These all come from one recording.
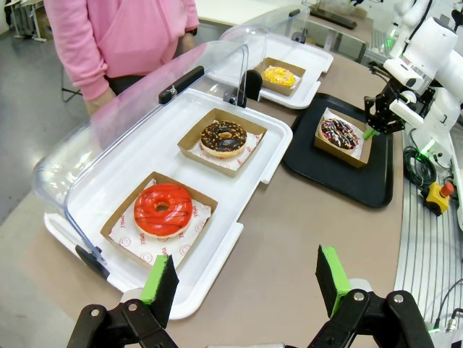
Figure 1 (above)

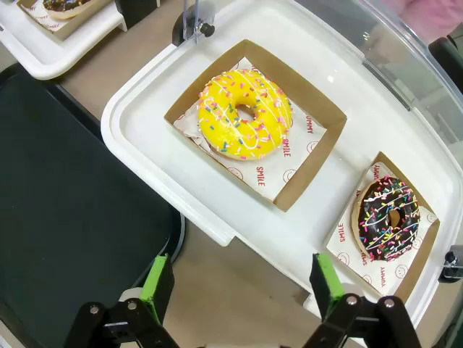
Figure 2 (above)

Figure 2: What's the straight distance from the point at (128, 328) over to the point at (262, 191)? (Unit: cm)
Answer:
19.5 centimeters
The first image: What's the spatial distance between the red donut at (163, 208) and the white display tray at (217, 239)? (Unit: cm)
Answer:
9.9 centimeters
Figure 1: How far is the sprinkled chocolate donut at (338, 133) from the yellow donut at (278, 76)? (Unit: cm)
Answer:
24.9 centimeters
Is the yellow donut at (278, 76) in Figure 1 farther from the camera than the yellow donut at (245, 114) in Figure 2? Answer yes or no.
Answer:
yes
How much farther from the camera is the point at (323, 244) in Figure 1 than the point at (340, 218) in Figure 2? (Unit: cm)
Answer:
16.5 centimeters
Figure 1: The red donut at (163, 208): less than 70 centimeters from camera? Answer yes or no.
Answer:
yes
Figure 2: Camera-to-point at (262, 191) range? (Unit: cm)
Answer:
25.9 centimeters
